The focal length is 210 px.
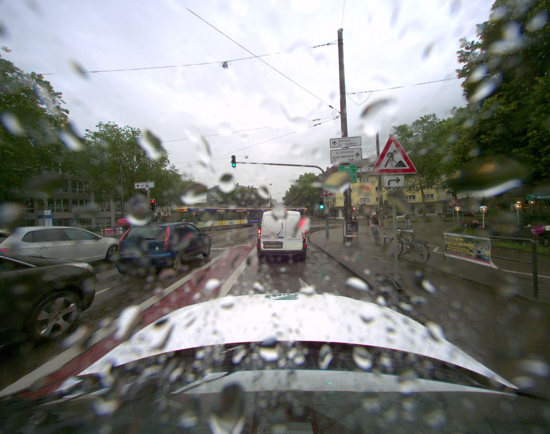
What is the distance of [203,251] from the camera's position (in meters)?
7.89

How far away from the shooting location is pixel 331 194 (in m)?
14.8

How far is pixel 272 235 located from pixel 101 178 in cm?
4424

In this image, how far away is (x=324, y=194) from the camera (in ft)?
48.6

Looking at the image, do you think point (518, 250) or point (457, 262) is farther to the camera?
point (518, 250)

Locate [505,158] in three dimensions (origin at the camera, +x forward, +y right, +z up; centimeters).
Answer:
(1384, 1524, 382)

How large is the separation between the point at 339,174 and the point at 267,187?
19.3ft

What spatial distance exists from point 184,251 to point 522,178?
2105cm

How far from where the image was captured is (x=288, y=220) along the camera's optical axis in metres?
7.00

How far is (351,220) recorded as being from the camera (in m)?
11.6

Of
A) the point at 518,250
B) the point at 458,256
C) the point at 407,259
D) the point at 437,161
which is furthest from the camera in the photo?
the point at 437,161

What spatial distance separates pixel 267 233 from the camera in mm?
6981

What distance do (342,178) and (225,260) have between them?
25.5 feet

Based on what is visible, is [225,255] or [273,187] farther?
[225,255]

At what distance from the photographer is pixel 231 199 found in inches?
3032

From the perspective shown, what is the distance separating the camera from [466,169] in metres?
21.4

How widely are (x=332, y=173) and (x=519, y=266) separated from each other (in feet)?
26.6

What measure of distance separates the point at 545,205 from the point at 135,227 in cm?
3231

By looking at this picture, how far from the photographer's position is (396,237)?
24.3ft

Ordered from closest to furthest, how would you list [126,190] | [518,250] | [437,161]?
[518,250] < [437,161] < [126,190]

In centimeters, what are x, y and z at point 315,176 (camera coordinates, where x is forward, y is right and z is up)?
(1207, 214, 227)

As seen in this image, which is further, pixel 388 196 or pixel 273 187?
pixel 388 196

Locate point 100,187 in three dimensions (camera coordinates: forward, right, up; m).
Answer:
(33.87, -29.29, 4.67)
